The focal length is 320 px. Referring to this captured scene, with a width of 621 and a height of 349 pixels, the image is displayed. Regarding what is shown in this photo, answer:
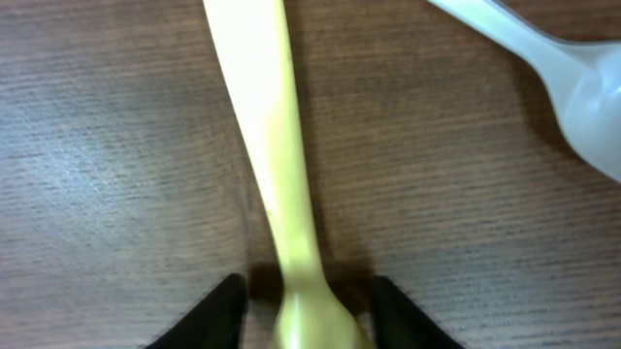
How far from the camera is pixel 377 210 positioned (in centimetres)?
9.9

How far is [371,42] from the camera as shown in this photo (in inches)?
3.75

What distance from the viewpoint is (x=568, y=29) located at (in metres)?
0.09

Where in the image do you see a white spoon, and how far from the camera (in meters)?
(543, 58), 0.091 meters

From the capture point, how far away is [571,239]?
99 mm

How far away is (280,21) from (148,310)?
99 millimetres

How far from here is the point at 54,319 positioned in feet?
0.34

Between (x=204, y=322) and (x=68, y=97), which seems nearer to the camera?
(x=204, y=322)

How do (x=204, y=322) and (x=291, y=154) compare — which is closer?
(x=204, y=322)

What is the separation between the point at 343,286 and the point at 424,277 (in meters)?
0.03

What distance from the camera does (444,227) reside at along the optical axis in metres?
0.10

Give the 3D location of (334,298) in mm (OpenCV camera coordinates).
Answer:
(8, 38, 95)

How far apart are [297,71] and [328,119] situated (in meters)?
0.02

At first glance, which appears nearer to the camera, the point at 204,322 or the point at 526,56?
the point at 204,322

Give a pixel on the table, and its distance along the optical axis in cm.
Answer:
(117, 145), 9.8 cm

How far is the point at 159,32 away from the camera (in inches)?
3.77

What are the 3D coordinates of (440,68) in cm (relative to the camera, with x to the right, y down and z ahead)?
(4.0, -3.2, 9.5)

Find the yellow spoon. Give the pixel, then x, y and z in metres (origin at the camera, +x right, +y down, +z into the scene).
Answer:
(277, 174), at (-0.009, 0.000, 0.091)

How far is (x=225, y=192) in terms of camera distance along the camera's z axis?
99mm
